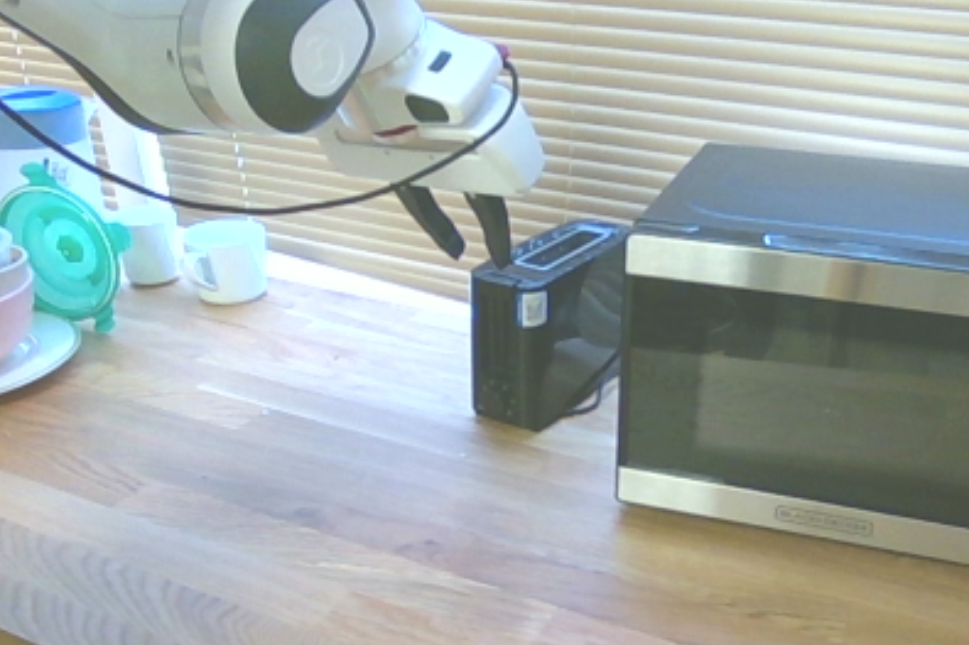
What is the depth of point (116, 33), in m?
0.592
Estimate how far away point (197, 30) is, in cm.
56.0
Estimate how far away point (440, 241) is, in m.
0.846
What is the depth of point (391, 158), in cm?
76.0
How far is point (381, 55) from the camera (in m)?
0.648
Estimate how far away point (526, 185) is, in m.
0.713
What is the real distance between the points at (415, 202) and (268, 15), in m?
0.268
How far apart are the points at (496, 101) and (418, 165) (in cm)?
10.2
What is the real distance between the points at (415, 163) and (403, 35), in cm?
11.5
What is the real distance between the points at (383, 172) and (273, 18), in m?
0.233
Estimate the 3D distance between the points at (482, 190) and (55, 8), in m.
0.304
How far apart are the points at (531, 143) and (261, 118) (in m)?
0.202
